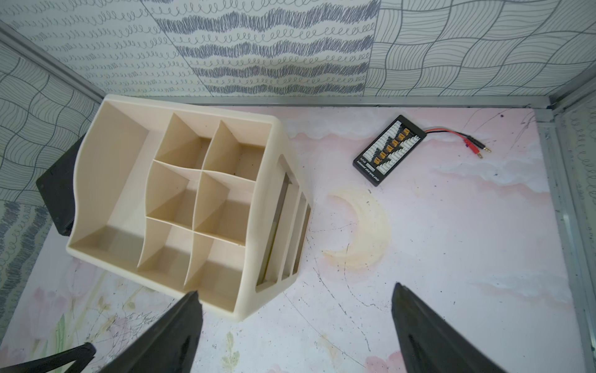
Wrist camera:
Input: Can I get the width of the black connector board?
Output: 6.6 centimetres or so.
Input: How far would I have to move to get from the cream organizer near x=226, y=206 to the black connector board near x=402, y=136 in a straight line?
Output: roughly 37.7 centimetres
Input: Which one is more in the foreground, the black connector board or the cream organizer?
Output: It's the cream organizer.
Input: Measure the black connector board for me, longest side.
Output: About 14.6 centimetres, I think.
